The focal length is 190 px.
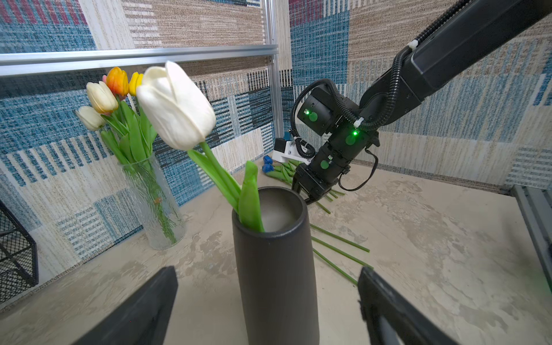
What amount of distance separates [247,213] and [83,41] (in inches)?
20.32

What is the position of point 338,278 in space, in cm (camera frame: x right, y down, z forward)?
(12.8, 18.2, 33.6)

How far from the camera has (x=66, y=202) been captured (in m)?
0.427

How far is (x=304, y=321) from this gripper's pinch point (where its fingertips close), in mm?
155

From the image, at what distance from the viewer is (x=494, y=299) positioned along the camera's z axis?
0.283m

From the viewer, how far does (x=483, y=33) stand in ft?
0.683

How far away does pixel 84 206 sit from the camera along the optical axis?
0.450 meters

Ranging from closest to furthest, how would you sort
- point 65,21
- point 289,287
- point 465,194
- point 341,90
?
point 289,287 < point 65,21 < point 465,194 < point 341,90

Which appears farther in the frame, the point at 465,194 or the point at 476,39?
the point at 465,194

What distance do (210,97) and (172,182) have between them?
28.1 centimetres

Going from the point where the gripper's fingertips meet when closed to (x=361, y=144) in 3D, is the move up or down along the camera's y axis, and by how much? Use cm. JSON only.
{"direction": "up", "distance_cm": 8.4}

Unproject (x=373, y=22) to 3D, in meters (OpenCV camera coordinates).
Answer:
(0.306, -0.382, 0.546)

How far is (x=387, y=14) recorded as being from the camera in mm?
520

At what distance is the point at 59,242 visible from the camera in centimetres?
42.7

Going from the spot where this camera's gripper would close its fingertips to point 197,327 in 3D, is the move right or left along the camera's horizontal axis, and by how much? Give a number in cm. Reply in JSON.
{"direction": "left", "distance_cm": 10.4}

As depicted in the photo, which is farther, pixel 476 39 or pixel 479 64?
pixel 479 64

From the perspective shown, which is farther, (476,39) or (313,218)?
(313,218)

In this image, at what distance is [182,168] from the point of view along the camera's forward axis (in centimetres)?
61.4

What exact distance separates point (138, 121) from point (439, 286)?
0.592 meters

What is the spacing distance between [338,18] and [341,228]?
0.585m

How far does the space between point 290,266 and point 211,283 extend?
0.844 feet

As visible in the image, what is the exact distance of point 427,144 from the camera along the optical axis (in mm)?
574

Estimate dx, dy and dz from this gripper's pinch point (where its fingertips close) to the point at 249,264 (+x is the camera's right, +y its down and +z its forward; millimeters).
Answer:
(-13, 29, 75)

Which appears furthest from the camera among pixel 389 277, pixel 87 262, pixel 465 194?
pixel 465 194

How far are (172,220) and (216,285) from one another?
0.176m

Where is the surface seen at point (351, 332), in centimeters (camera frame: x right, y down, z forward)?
(12.0, 21.6, 26.9)

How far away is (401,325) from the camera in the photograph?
0.069 meters
